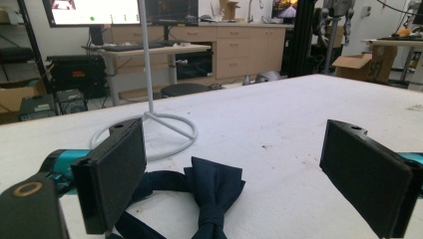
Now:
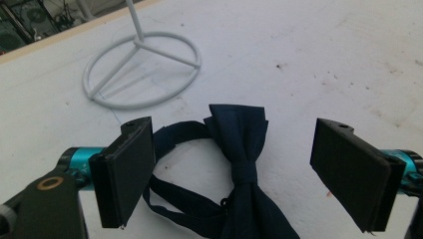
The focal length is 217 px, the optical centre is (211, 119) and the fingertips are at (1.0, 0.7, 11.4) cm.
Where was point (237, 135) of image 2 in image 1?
[211, 184]
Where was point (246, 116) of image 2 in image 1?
[224, 171]
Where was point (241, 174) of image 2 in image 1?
[207, 215]
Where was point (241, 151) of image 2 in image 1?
[211, 195]
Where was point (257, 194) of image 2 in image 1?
[220, 238]
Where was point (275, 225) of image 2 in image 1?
out of view
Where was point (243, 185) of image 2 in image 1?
[206, 225]
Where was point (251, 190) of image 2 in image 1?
[214, 232]
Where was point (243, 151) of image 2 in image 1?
[213, 196]
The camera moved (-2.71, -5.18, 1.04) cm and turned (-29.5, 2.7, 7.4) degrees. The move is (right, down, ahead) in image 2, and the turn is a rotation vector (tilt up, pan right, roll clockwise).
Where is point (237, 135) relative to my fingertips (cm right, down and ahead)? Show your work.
In image 1: (211, 184)
Lens distortion: small
Without the rotation = (211, 184) rotated by (29.5, -2.7, -7.4) degrees = (202, 70)
Shift in y = 70 − 135 = -65 px
Pixels from centre = 70 − 119 = -49 px
Depth = (focal length × move down − pixels from centre × move ahead) / shift = (217 × (-5.18) − (-49) × 1.04) / (-65) = (-1124.06 − (-50.96)) / (-65) = -1073.1 / (-65) = 16.5 cm
Right of the camera = (x − centre x) × depth / focal length = (237 − 211) × 16.5 / 217 = 2.0 cm
Down from the camera = (y − centre y) × depth / focal length = (135 − 119) × 16.5 / 217 = 1.2 cm
Offset = (right, down, depth) − fingertips = (2.0, 1.2, 16.5) − (1.0, 0.7, 11.4) = (1.0, 0.5, 5.1) cm
Would the fingertips close on that exact spot? no
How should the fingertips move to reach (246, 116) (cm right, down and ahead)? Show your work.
In image 1: (224, 171)
Lens distortion: small
Without the rotation = (224, 171) rotated by (29.5, -2.7, -7.4) degrees = (213, 55)
Shift in y = 55 − 116 = -61 px
Pixels from centre = 55 − 119 = -64 px
Depth = (focal length × move down − pixels from centre × move ahead) / shift = (217 × (-5.18) − (-64) × 1.04) / (-61) = (-1124.06 − (-66.56)) / (-61) = -1057.5 / (-61) = 17.3 cm
Right of the camera = (x − centre x) × depth / focal length = (246 − 211) × 17.3 / 217 = 2.8 cm
Down from the camera = (y − centre y) × depth / focal length = (116 − 119) × 17.3 / 217 = -0.2 cm
Offset = (right, down, depth) − fingertips = (2.8, -0.2, 17.3) − (1.0, 0.7, 11.4) = (1.8, -0.9, 5.9) cm
Would the fingertips close on that exact spot? no
